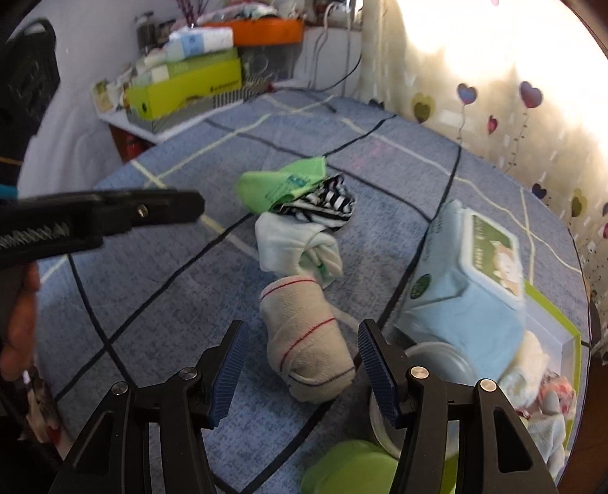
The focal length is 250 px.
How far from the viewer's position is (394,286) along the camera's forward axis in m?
0.204

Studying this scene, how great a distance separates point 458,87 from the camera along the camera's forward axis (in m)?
0.349

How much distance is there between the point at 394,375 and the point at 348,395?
0.095 metres

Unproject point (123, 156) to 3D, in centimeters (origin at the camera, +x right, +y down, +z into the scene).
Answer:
(-79.0, -41.5, 81.6)

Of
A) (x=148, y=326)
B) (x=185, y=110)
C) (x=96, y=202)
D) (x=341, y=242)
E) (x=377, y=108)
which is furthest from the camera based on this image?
(x=377, y=108)

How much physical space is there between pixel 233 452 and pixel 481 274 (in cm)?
20.3

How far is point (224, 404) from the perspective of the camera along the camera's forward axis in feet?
0.232

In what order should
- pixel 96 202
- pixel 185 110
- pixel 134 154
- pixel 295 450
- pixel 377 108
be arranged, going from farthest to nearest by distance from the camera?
pixel 134 154
pixel 377 108
pixel 185 110
pixel 295 450
pixel 96 202

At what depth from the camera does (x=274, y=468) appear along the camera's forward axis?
0.365 feet

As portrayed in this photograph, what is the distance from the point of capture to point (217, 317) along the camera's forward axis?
0.585ft

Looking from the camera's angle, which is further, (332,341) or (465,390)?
(332,341)

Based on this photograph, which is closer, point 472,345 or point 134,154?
point 472,345

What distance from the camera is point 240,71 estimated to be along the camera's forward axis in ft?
1.713

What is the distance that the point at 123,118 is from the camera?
51.4 centimetres

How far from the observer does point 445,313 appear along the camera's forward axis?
0.439 ft

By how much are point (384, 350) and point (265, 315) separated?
0.084 meters

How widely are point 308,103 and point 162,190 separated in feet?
1.522

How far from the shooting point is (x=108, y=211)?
0.069 meters

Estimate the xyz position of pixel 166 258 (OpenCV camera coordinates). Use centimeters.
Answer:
(-13.2, 1.0, 20.9)

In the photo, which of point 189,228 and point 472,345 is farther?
point 189,228

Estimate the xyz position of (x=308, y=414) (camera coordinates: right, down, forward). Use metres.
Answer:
(0.003, 0.113, 0.139)

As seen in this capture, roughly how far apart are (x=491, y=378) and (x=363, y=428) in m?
0.100

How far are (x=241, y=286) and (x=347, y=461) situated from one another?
0.153 metres
